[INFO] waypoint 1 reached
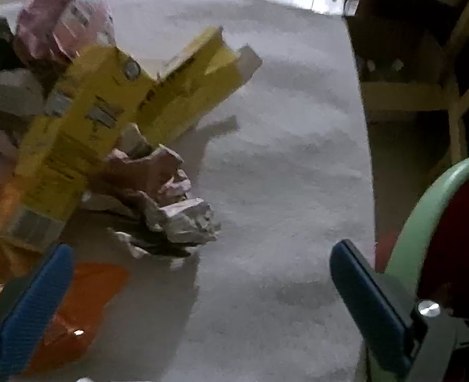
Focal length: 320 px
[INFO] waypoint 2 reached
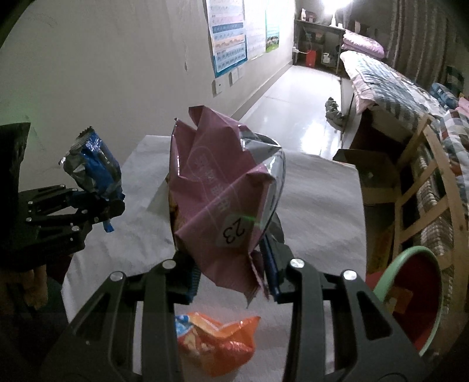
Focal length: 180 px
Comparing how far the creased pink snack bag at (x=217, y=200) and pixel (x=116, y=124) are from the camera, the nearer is the creased pink snack bag at (x=217, y=200).
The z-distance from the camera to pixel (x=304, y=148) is 103cm.
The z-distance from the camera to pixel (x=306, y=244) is 25cm.
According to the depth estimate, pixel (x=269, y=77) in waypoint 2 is 148cm from the camera.
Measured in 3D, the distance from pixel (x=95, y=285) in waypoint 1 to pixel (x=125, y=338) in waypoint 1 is 4cm.
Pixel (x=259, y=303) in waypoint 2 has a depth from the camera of 21cm.
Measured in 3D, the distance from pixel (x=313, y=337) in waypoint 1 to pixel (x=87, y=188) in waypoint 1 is 17cm.
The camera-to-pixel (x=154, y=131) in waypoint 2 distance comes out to 62cm.
